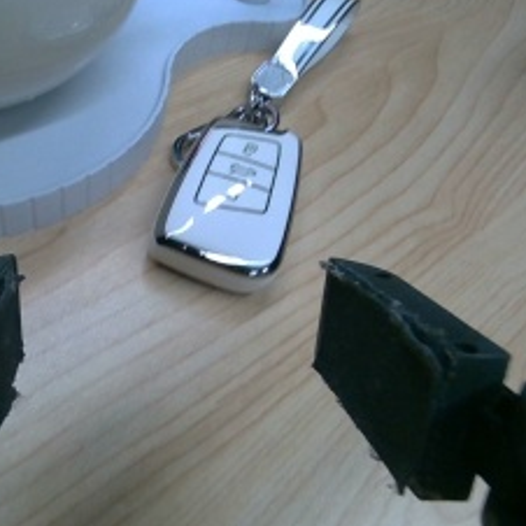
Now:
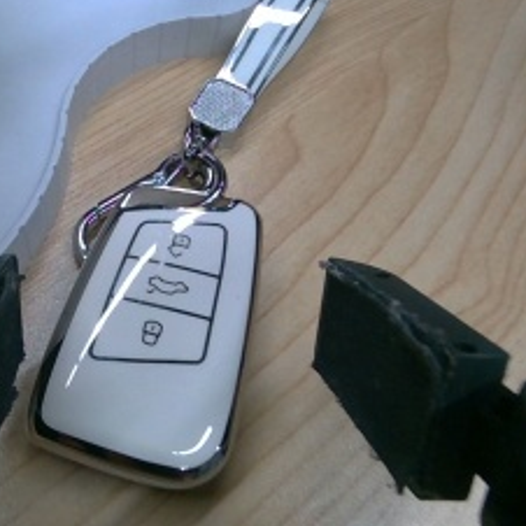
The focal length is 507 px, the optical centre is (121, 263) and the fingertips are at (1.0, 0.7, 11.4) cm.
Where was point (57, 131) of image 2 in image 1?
[163, 81]
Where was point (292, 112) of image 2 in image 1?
[321, 94]
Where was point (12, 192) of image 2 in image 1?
[131, 117]
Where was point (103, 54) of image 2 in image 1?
[193, 37]
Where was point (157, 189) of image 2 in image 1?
[232, 121]
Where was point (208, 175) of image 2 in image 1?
[265, 118]
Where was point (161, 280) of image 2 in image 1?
[239, 167]
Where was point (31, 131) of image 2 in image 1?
[145, 79]
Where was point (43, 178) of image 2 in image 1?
[154, 109]
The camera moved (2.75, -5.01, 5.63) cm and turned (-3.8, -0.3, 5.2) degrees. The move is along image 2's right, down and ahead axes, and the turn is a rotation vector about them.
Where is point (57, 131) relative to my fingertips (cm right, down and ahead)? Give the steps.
Same point in image 1: (163, 81)
Lens distortion: small
Corrected for the turn = (163, 81) rotated by (3.8, 0.3, -5.2) degrees = (148, 39)
Shift in y = 39 - 131 = -92 px
Pixels from centre = 39 - 263 = -224 px
Depth = (focal length * move down - pixels from centre * move ahead) / shift = (507 * (-5.01) - (-224) * 5.63) / (-92) = (-2540.07 - (-1261.12)) / (-92) = -1278.95 / (-92) = 13.9 cm
Right of the camera = (x - centre x) * depth / focal length = (57 - 121) * 13.9 / 507 = -1.8 cm
Down from the camera = (y - centre y) * depth / focal length = (131 - 263) * 13.9 / 507 = -3.6 cm
From the fingertips = (right, down, depth) - fingertips = (-1.8, -3.6, 13.9) - (1.0, 0.7, 11.4) = (-2.8, -4.3, 2.5) cm
Between the fingers? no
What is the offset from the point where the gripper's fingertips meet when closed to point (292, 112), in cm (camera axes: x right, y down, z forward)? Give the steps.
Same point in image 1: (321, 94)
Lens distortion: small
Corrected for the turn = (321, 94) rotated by (3.8, 0.3, -5.2) degrees = (311, 37)
Shift in y = 37 - 112 = -75 px
Pixels from centre = 37 - 263 = -226 px
Depth = (focal length * move down - pixels from centre * move ahead) / shift = (507 * (-5.01) - (-226) * 5.63) / (-75) = (-2540.07 - (-1272.38)) / (-75) = -1267.69 / (-75) = 16.9 cm
Right of the camera = (x - centre x) * depth / focal length = (292 - 121) * 16.9 / 507 = 5.7 cm
Down from the camera = (y - centre y) * depth / focal length = (112 - 263) * 16.9 / 507 = -5.0 cm
From the fingertips = (right, down, depth) - fingertips = (5.7, -5.0, 16.9) - (1.0, 0.7, 11.4) = (4.7, -5.7, 5.5) cm
Between the fingers? no
